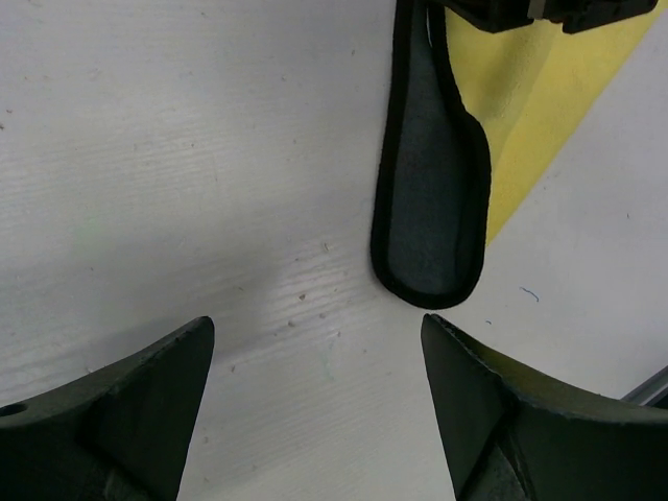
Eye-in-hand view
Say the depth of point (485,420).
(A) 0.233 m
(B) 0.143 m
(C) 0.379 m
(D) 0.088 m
(D)
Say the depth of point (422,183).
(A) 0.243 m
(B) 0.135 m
(A)
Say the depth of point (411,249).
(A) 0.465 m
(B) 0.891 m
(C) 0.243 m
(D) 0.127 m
(C)
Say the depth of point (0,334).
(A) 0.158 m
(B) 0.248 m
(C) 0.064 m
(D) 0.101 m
(A)
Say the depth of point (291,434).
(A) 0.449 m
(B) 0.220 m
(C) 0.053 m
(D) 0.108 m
(B)
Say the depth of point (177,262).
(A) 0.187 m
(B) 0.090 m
(A)
